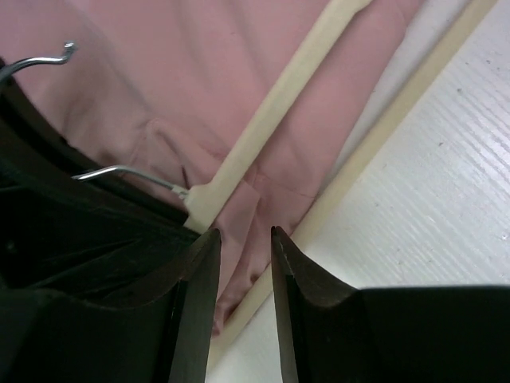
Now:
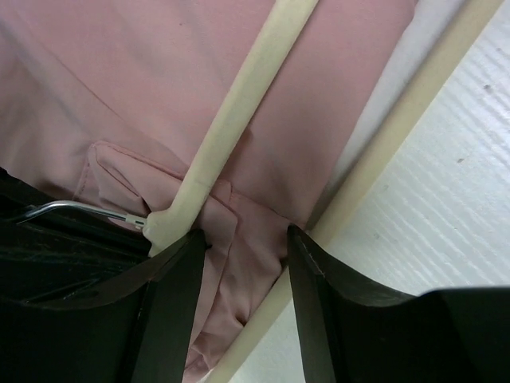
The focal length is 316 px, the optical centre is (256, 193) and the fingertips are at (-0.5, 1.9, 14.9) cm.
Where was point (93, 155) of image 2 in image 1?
[150, 130]
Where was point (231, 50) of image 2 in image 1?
[272, 56]
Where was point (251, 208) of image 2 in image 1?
[271, 187]
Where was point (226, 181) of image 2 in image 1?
[255, 164]
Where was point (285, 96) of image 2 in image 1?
[314, 93]
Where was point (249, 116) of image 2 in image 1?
[288, 106]
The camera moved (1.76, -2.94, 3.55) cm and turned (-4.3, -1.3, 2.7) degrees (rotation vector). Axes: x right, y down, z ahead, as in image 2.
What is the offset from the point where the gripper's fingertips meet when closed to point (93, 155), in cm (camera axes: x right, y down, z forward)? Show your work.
Same point in image 1: (150, 130)
Lens distortion: small
Corrected for the turn = (150, 130) rotated by (4.3, 1.3, -2.7) degrees = (153, 110)
Disparity in x = 153 - 93 = 60 px
Pixels from centre = 153 - 256 = -103 px
Depth = (focal length · move right - pixels from centre · move ahead) / disparity = (316 · 1.76 - (-103) · 3.55) / 60 = (556.16 - (-365.65)) / 60 = 921.81 / 60 = 15.4 cm
Right of the camera = (x - centre x) · depth / focal length = (93 - 256) · 15.4 / 316 = -7.9 cm
Down from the camera = (y - centre y) · depth / focal length = (155 - 193) · 15.4 / 316 = -1.9 cm
Offset = (right, down, depth) - fingertips = (-7.9, -1.9, 15.4) - (-0.5, 1.9, 14.9) = (-7.4, -3.8, 0.5) cm
Between the fingers? no
